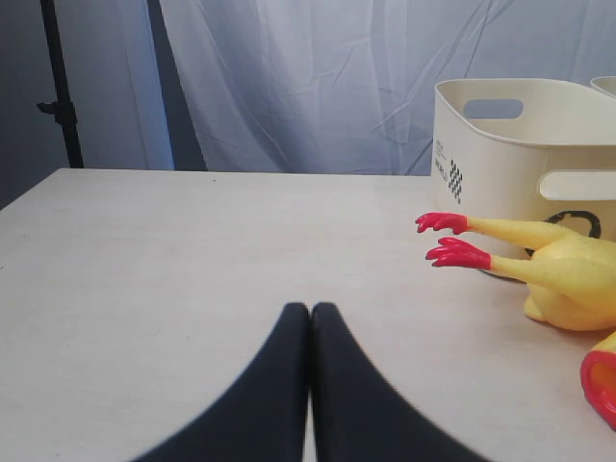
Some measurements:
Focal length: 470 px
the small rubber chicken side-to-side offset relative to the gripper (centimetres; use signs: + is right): 19.1
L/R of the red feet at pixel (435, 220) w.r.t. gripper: right
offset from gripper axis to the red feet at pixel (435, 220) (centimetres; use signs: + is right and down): 10.4, 7.4
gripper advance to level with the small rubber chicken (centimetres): 21.2
